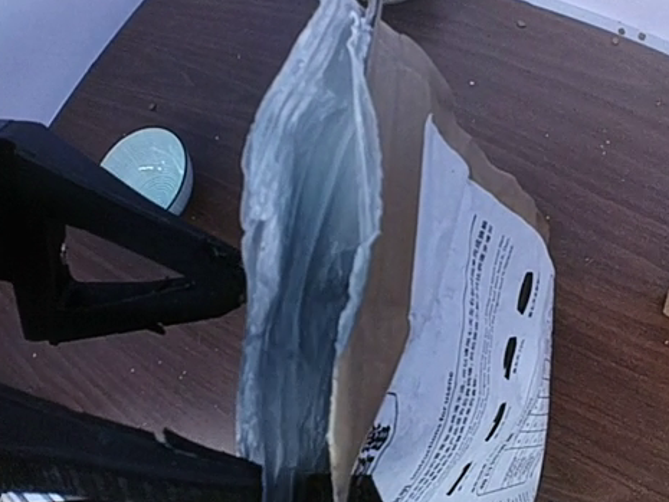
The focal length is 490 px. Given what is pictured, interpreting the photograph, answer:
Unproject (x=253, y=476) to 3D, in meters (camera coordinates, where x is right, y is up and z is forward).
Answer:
(-0.014, -0.038, 0.077)

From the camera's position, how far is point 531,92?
43.0 cm

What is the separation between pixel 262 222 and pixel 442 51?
1.457 feet

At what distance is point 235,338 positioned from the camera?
16.55 inches

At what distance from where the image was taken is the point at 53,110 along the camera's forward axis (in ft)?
1.996

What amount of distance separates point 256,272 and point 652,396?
0.371 meters

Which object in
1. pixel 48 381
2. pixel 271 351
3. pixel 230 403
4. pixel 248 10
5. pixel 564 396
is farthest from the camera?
pixel 248 10

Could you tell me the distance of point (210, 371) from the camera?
41.5 centimetres

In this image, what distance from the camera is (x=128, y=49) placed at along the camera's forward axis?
0.589 metres

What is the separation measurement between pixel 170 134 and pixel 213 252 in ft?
1.159

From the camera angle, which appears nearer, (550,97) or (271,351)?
(271,351)

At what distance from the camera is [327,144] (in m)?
0.097

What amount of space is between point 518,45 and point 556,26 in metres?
0.055

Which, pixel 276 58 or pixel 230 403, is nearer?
pixel 230 403

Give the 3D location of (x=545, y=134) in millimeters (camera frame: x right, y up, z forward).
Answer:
(195, 106, 413)

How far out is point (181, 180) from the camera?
42.5 centimetres

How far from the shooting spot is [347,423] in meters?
0.089

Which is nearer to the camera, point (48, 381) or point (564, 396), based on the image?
point (564, 396)

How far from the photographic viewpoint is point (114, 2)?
2.019ft

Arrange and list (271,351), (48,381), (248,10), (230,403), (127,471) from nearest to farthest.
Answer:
(127,471), (271,351), (230,403), (48,381), (248,10)

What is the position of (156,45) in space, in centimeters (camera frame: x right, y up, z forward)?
(-23.6, 27.0, 57.7)

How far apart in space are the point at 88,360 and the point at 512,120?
48.0cm

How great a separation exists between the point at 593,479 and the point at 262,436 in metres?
0.342
